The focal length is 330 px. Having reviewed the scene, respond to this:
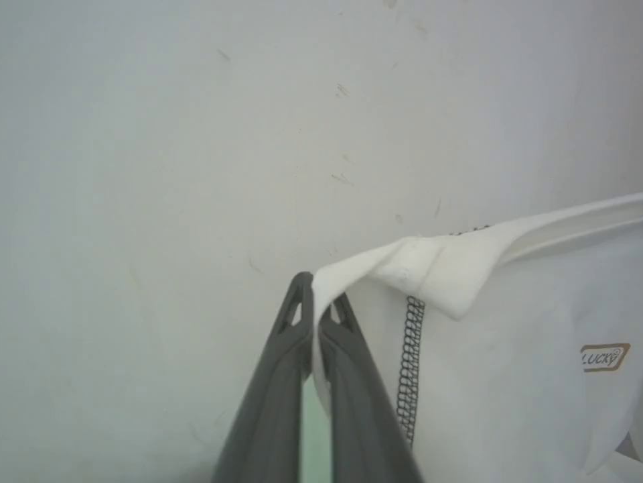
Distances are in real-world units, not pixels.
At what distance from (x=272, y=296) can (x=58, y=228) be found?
0.23 metres

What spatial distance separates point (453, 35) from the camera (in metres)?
0.34

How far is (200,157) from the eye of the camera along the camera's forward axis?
328 mm

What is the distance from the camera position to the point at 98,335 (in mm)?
364

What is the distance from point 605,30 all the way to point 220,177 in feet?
1.68

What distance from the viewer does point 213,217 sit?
35.6 centimetres

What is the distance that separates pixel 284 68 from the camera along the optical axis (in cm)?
31.5

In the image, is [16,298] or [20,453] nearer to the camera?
[16,298]

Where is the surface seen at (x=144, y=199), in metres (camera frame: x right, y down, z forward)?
(-0.177, -0.042, 0.330)

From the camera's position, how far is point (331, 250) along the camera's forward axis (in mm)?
410

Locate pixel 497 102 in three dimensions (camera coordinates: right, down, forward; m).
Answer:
(0.214, -0.169, 0.392)

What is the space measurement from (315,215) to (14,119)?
28.8 cm

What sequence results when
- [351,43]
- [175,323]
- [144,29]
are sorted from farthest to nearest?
[175,323] > [351,43] > [144,29]

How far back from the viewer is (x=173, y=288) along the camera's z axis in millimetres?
372

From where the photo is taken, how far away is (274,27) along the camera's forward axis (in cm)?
29.7

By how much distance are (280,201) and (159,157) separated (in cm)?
12.7

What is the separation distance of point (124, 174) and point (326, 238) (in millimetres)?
222

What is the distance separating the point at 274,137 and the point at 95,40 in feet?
0.56

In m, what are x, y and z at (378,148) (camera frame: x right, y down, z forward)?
(0.065, -0.106, 0.375)

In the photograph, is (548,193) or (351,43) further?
(548,193)

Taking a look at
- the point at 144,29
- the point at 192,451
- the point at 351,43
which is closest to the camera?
the point at 144,29

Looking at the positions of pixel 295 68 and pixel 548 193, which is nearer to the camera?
pixel 295 68

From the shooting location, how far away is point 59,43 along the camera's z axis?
260 mm
